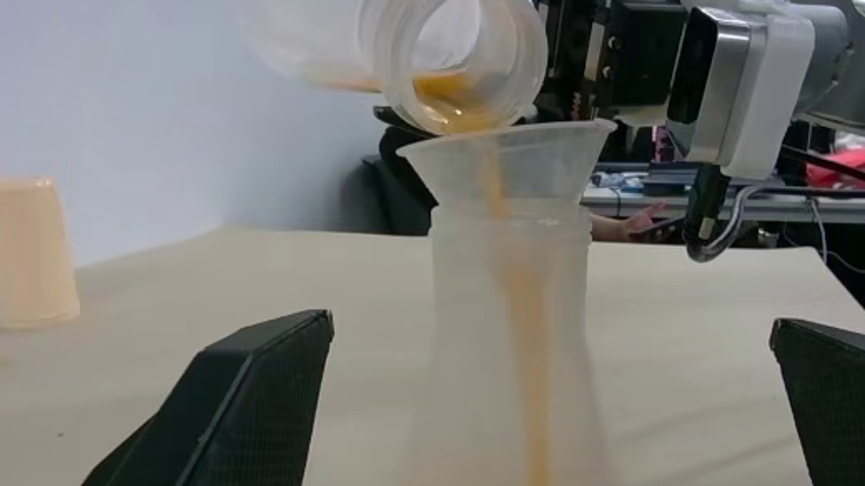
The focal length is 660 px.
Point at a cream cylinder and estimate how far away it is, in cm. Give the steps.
Location: (27, 247)
Endpoints: (12, 178), (42, 325)
Apparent size = sqrt((42 - 12)^2 + (325 - 178)^2) = 150 px
True size: about 11.9 cm
Distance from the camera = focal length * true size / apparent size = 660 * 11.9 / 150 = 52.4 cm
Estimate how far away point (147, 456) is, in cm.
6.2
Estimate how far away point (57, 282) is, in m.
0.54
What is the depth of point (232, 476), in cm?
6.5
